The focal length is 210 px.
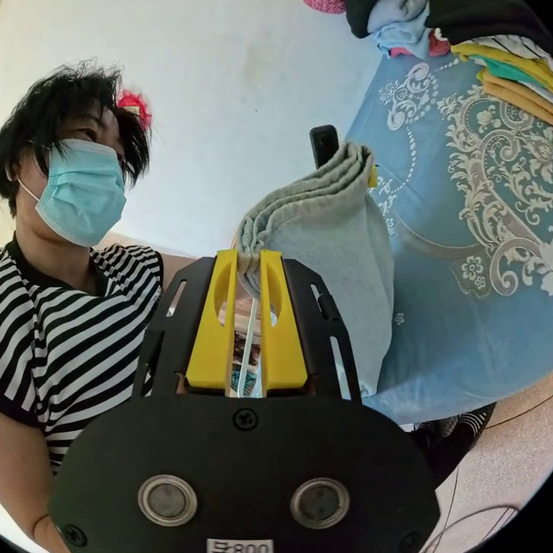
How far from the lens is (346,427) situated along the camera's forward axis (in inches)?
1.88

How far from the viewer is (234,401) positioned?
0.051 meters

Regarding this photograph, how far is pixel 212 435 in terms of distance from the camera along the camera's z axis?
0.140 feet

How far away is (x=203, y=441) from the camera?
1.60 inches

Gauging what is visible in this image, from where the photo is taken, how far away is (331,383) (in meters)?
0.063

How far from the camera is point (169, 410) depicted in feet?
0.148

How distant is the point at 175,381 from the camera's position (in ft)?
0.184

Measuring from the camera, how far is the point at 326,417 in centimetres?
5.0

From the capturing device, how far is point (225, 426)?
0.148 feet
